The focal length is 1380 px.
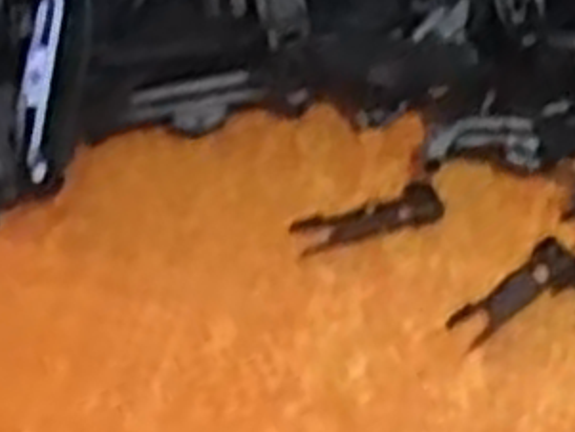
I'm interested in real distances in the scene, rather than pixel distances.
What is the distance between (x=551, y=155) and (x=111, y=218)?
162mm

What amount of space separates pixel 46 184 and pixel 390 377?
0.141m

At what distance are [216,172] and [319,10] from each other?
7.2cm

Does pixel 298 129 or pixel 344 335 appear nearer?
pixel 344 335

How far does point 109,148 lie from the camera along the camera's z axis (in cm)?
51.4

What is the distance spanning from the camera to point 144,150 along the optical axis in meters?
0.515

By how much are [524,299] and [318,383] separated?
0.262 ft

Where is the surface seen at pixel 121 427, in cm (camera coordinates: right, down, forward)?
(-5.3, 6.7, 44.2)

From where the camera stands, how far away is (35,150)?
0.484 meters

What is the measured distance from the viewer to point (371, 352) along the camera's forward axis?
463 millimetres

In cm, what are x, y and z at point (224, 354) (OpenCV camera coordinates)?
(-2.1, 4.6, 46.1)

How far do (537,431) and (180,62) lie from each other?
7.32 inches

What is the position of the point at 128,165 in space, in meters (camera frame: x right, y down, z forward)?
(-0.058, -0.018, 0.510)

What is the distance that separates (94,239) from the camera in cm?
48.7

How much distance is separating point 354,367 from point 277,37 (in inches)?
4.84

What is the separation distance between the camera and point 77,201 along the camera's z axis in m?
0.497

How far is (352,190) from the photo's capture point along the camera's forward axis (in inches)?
19.93

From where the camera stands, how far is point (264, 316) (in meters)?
0.470

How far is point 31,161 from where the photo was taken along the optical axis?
1.588ft
